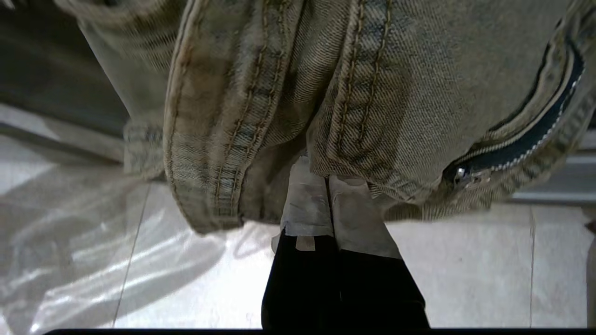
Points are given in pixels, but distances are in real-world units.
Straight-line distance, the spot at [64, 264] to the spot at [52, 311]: 80 mm.
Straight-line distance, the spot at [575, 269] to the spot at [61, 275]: 889 mm.
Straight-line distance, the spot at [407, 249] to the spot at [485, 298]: 145 mm.
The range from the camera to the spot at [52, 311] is 531 mm.
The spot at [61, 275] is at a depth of 543 mm.
